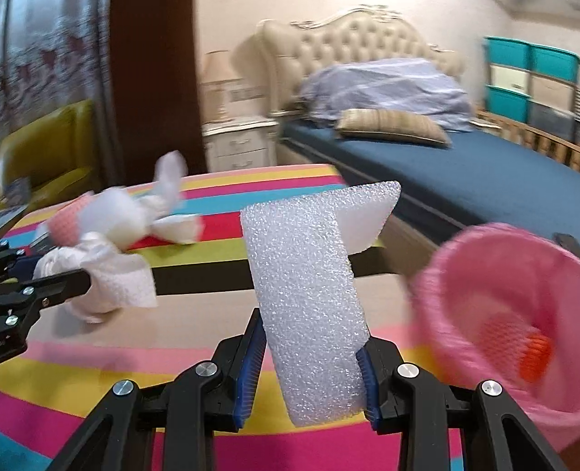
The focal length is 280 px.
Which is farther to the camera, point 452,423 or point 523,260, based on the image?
point 523,260

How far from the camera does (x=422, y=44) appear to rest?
189.9 cm

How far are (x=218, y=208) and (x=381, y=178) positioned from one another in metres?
0.786

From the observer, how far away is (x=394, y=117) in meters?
1.202

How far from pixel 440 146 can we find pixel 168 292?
1.330 metres

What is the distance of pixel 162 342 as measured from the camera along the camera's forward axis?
19.5cm

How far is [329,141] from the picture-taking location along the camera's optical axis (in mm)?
1335

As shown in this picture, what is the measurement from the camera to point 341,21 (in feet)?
5.480

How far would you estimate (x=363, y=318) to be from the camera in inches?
3.61

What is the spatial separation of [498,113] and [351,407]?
11.795 feet

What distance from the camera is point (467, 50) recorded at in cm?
213.4

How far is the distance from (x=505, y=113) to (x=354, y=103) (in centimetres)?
224.4

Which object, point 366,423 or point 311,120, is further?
point 311,120

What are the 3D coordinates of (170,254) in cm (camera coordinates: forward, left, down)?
(29.9, 13.6, 2.0)

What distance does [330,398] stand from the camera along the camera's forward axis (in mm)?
82

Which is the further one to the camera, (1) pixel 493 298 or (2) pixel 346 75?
(2) pixel 346 75

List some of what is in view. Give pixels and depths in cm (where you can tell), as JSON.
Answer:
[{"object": "tufted cream headboard", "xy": [351, 46], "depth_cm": 176.0}, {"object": "blue bed", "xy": [488, 185], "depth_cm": 77.3}, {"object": "white foam sheet", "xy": [305, 303], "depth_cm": 9.4}, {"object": "yellow armchair", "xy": [46, 153]}]

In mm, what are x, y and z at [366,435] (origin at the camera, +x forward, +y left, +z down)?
(128, -43, 116)
